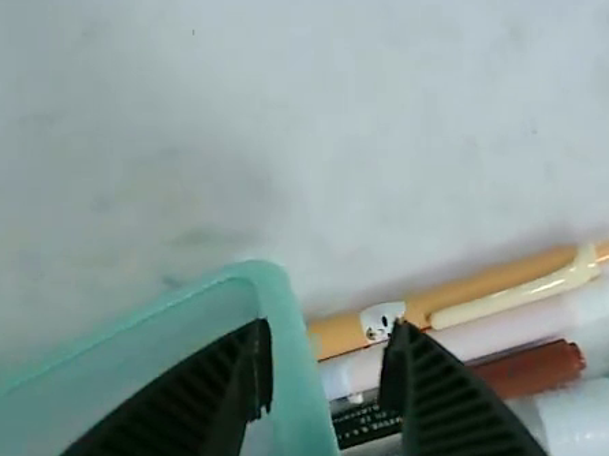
Work out how far pixel 127,314 is from pixel 85,210. Answer in millimetres. No need to be exact. Answer in a sentence.
A straight line from pixel 127,314 to pixel 85,210 would be 38 mm long.

How far do you reckon pixel 159,176 is from pixel 388,41, in millimetres? No need to be exact. Tell me briefly.
The Euclidean distance from pixel 159,176 to pixel 388,41 measures 87 mm.

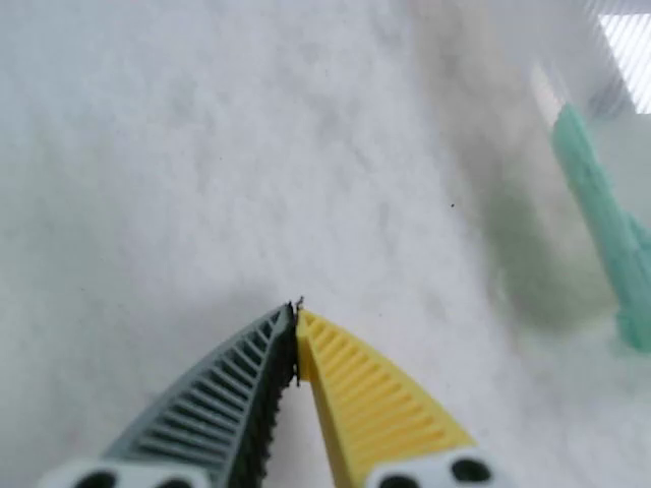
Work out how far pixel 54,82 is from pixel 391,337. Answer in millimetres. No need to be exact. Answer in a sentence.
A straight line from pixel 54,82 to pixel 391,337 would be 162 mm long.

How far do you reckon pixel 458,214 is from pixel 385,165, in millimetres? No need to be exact. Tell me briefly.
The Euclidean distance from pixel 458,214 to pixel 385,165 measures 29 mm.

